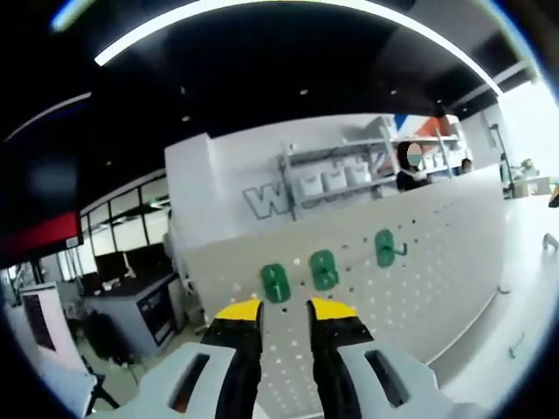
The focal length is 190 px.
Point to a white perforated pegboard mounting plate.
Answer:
(437,253)

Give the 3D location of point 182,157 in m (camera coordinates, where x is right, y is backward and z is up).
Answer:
(-1.453, -2.356, 0.816)

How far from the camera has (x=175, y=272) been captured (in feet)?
6.92

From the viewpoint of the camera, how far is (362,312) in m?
0.19

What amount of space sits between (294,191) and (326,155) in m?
0.91

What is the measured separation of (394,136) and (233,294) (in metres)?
3.06

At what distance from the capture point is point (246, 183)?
2.66 meters

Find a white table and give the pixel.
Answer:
[533, 253]

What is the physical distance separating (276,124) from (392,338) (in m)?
2.98

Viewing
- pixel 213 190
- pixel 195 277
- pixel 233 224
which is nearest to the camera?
pixel 195 277

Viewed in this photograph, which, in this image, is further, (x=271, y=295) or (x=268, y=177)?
(x=268, y=177)

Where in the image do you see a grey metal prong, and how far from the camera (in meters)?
(403, 250), 0.189 meters

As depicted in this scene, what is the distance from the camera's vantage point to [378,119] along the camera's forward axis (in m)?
2.33

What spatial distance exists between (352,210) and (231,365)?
0.574 ft

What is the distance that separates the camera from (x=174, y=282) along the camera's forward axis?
1.92m

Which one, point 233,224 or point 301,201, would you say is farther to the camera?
point 233,224

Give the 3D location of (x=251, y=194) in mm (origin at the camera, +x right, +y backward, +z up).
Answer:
(-440, -2665, 277)

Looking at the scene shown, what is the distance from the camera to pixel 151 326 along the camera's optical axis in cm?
128.9

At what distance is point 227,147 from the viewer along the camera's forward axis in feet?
8.70

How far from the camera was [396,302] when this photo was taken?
18.9 centimetres
